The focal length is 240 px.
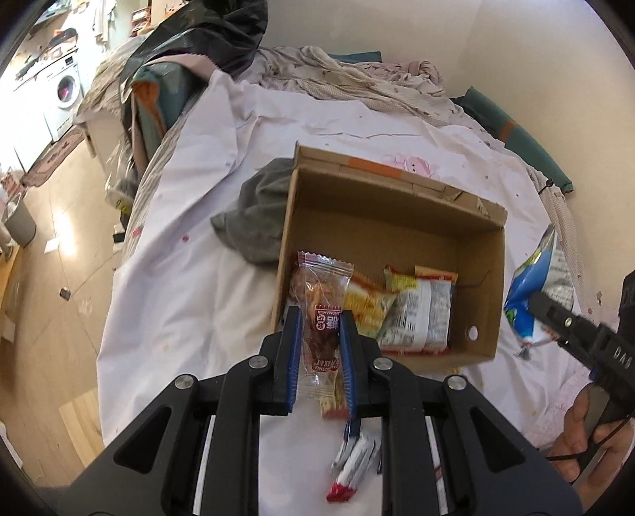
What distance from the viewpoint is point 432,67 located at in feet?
3.397

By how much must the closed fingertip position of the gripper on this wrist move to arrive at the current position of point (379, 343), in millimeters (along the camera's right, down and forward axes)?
(72, 70, 140)

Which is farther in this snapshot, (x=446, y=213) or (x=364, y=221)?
(x=364, y=221)

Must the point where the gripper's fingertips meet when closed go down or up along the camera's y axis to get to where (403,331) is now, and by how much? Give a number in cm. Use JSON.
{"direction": "down", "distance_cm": 5.5}

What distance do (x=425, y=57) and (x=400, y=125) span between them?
45.58 inches

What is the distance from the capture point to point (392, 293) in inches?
11.16

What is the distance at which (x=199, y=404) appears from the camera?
0.061m

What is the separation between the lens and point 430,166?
0.538 meters

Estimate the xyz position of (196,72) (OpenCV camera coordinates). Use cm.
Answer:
(-25.1, -37.3, 34.9)

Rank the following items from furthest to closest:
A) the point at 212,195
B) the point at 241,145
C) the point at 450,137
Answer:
1. the point at 450,137
2. the point at 241,145
3. the point at 212,195

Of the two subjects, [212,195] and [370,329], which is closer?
[370,329]

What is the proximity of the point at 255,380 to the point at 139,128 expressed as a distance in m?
0.548

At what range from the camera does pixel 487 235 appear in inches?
11.42

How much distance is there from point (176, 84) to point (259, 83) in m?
0.473

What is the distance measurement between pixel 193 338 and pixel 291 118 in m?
0.501

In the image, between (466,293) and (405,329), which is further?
(466,293)

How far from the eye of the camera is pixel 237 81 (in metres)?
0.545

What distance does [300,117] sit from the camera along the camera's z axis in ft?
1.886

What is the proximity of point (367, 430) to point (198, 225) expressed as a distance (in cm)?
37.1

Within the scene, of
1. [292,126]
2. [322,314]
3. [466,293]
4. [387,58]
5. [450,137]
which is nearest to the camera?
[322,314]

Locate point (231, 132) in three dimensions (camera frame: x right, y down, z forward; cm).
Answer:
(-17.5, -24.4, 42.2)

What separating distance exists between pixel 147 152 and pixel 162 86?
0.172m

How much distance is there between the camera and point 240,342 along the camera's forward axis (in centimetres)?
27.2

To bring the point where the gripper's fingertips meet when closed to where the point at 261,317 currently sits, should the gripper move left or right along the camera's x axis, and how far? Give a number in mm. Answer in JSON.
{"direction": "left", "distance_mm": 72}

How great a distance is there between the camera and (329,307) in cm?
11.9

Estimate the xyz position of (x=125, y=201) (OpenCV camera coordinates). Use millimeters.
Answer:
(-527, -147, 501)

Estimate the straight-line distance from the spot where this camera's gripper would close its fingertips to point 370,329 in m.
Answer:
0.155
